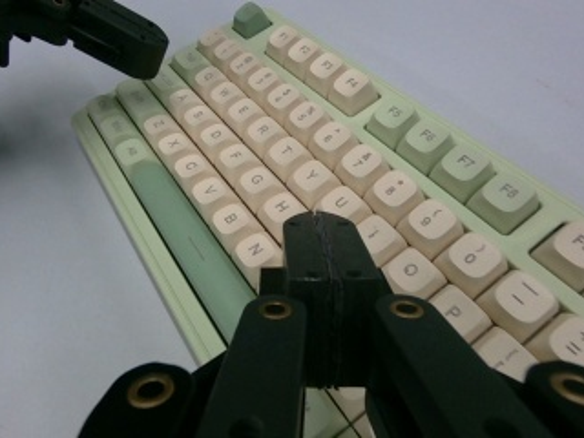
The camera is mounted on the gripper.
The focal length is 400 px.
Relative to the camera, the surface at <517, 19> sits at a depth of 26.3 cm.
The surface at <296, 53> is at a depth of 20.8 cm.
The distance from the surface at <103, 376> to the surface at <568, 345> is 16.6 cm.
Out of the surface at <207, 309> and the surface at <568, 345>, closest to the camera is the surface at <568, 345>.
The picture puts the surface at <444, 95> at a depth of 23.0 cm.
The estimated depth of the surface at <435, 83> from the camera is 23.8 cm.
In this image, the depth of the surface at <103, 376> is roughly 16.0 cm.
